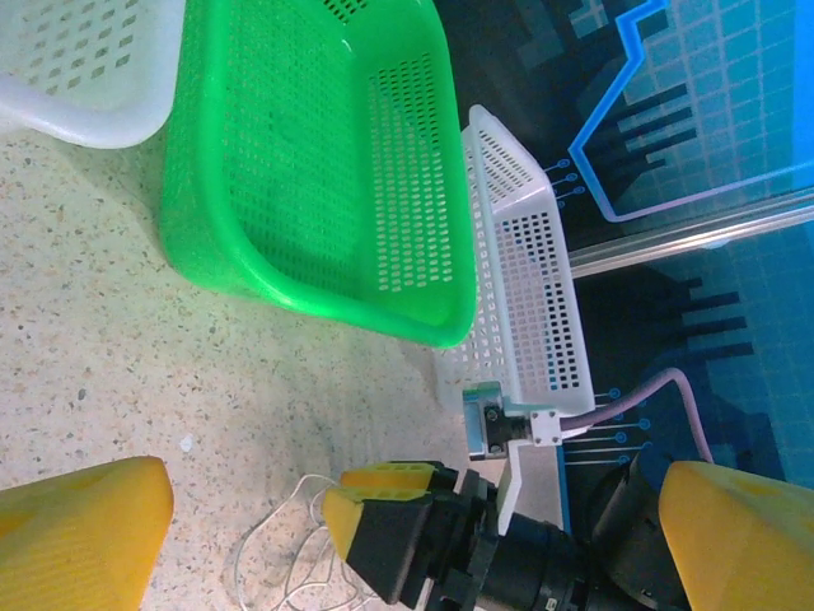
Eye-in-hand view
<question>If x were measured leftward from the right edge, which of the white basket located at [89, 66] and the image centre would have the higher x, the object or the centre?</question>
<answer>the object</answer>
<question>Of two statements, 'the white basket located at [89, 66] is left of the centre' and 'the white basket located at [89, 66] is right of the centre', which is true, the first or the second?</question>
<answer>the first</answer>
